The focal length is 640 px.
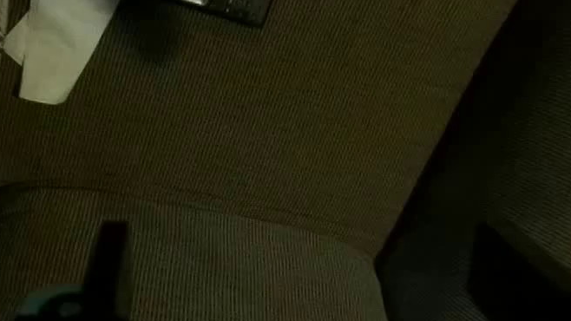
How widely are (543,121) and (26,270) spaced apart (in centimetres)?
66.5

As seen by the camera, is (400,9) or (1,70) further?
(400,9)

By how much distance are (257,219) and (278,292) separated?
12.1 cm

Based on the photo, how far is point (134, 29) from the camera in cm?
76.7

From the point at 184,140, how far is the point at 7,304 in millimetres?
308

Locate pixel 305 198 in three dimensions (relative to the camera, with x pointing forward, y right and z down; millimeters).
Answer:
(937, 26, 55)

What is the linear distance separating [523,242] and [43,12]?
2.275ft

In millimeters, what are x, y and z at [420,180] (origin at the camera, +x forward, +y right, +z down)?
(1007, 200, 31)

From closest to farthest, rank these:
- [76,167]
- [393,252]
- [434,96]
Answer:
1. [76,167]
2. [434,96]
3. [393,252]

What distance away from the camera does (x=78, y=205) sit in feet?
2.669

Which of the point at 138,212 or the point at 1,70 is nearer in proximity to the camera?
the point at 1,70

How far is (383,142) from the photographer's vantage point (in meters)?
0.932

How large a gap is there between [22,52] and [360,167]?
0.489m

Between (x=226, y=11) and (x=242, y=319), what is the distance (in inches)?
15.09

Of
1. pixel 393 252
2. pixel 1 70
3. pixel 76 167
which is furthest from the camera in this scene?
pixel 393 252

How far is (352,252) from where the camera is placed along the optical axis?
0.995 m

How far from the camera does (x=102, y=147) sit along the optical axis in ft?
2.690

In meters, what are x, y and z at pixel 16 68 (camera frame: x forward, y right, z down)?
(0.743, -0.329, -0.113)

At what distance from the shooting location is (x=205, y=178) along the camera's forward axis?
0.880 meters

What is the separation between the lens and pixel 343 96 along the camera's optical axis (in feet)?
2.896

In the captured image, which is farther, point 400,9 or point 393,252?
point 393,252

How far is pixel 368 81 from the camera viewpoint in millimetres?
882

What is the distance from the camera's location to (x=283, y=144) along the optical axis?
890 mm
